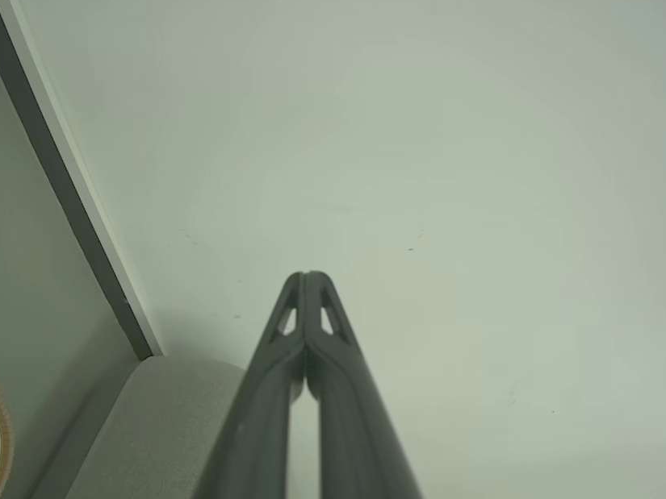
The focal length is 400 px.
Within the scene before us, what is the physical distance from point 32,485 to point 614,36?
1028 millimetres

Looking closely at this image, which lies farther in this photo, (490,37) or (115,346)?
(115,346)

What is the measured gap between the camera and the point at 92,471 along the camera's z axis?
1.705ft

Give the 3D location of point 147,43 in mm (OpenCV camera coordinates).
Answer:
(-246, -276, 509)

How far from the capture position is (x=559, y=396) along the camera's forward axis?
860mm

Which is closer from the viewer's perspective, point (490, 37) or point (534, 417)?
point (490, 37)

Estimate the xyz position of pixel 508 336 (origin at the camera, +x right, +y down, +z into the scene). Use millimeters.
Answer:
(343, 171, 776)

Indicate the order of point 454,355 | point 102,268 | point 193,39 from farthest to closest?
point 454,355, point 102,268, point 193,39

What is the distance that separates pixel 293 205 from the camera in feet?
2.070

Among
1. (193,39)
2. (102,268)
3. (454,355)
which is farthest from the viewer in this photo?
(454,355)

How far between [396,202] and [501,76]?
0.717 ft

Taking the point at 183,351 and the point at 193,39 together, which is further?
the point at 183,351

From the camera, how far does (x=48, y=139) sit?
55.8 cm

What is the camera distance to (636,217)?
25.83 inches

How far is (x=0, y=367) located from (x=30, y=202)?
0.251 meters

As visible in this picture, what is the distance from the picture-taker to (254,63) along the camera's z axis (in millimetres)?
528

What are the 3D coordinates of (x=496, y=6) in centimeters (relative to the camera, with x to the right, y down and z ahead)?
(20.2, -30.2, 50.5)

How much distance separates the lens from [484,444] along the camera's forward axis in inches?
37.29

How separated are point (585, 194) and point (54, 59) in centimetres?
80.8

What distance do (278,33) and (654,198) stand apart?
0.623 m

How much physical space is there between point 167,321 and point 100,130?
0.370m

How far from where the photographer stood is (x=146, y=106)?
21.61 inches

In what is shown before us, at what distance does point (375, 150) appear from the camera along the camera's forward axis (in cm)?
59.2
